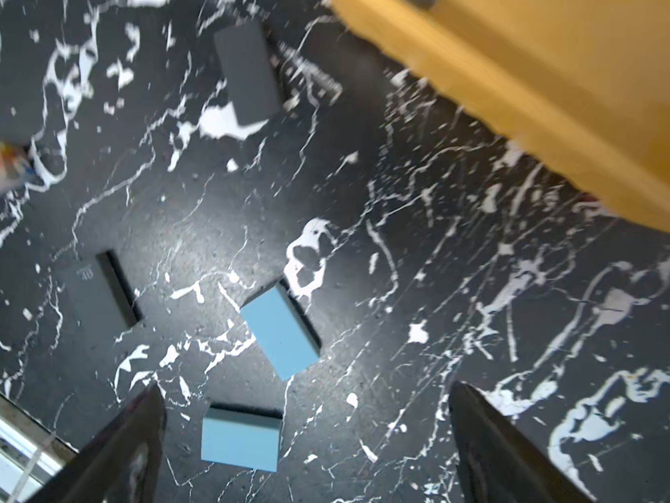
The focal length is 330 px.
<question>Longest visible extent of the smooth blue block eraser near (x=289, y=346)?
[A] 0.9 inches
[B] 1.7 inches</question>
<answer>B</answer>
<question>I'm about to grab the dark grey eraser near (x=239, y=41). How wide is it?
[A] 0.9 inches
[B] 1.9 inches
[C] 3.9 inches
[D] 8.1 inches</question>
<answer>A</answer>
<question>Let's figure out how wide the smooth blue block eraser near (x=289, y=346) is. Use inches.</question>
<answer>1.0 inches</answer>
